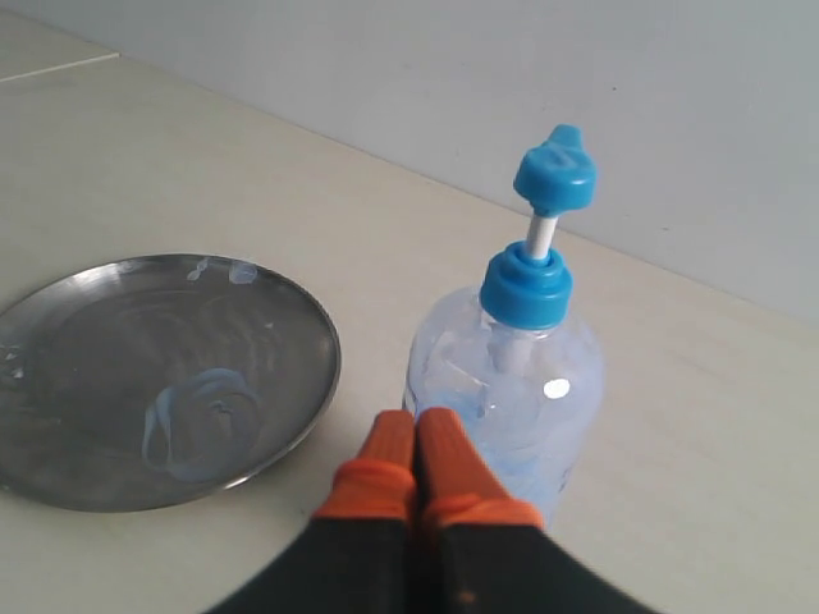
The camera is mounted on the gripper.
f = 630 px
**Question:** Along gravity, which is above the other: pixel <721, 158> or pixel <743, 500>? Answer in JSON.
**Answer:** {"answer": "pixel <721, 158>"}

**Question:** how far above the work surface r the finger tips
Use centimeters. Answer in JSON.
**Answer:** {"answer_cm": 26.2}

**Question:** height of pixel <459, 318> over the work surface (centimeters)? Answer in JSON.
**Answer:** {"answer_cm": 18.9}

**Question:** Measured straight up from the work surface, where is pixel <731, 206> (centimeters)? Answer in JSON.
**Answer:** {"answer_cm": 9.2}

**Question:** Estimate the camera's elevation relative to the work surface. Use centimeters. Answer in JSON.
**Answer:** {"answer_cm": 36.0}

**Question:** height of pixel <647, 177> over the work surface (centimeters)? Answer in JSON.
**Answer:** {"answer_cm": 9.2}

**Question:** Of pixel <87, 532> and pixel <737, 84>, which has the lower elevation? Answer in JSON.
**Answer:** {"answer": "pixel <87, 532>"}

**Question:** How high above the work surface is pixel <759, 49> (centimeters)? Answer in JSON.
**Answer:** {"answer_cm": 23.3}

